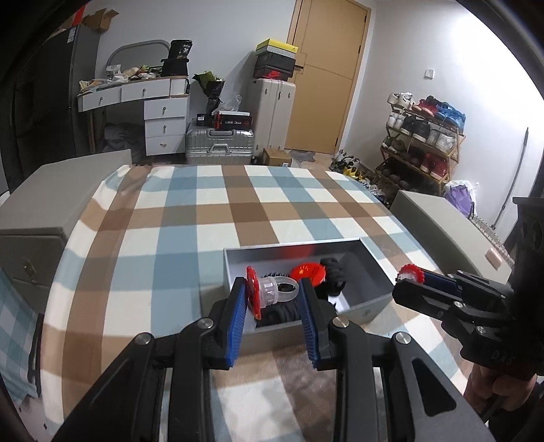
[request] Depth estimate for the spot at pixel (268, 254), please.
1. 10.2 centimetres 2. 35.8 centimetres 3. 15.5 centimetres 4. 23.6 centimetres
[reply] 4
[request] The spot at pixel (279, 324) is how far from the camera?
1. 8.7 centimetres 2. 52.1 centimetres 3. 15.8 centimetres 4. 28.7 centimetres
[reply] 3
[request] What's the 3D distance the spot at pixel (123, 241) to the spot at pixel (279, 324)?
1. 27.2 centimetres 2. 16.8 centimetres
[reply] 1
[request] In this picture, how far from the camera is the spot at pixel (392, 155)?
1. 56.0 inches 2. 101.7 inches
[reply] 1
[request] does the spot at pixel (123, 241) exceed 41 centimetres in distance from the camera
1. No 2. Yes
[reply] 1
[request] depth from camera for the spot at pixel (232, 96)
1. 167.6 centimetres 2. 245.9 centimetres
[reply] 1
